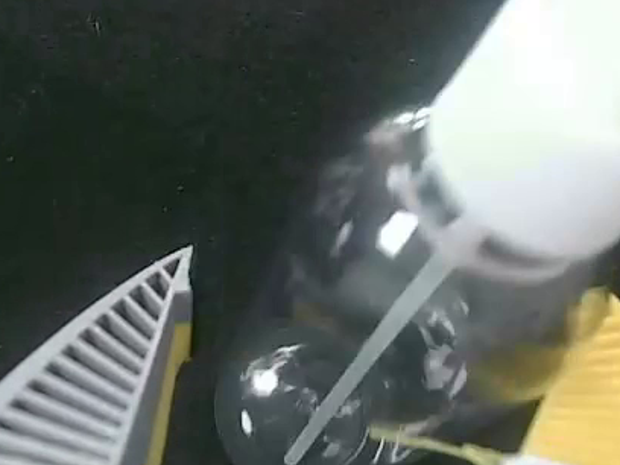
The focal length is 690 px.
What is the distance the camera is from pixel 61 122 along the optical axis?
0.766 feet

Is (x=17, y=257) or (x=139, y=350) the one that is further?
(x=17, y=257)

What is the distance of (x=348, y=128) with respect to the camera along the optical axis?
213 mm

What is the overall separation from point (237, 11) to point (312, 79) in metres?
0.05

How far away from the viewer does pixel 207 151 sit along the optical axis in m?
0.22

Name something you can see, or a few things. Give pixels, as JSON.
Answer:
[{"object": "clear bottle", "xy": [321, 417]}]

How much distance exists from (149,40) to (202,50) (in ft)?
0.08

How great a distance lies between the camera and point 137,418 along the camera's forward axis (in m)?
0.10

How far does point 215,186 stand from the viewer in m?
0.21

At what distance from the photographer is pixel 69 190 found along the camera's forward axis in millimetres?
217

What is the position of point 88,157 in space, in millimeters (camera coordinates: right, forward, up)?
(-73, 223, 25)

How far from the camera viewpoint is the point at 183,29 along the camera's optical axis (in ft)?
0.82

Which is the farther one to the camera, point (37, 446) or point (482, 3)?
point (482, 3)

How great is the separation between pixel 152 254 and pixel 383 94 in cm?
8.8

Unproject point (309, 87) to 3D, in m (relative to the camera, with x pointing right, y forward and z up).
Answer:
(0.000, 0.225, 0.048)

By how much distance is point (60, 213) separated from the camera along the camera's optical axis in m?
0.21
